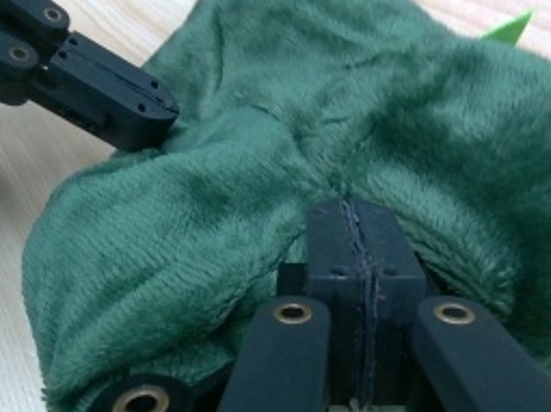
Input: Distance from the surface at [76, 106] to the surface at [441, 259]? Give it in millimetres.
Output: 119
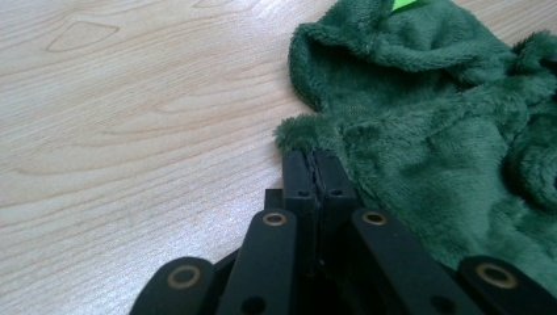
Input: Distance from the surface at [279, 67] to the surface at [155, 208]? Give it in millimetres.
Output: 82
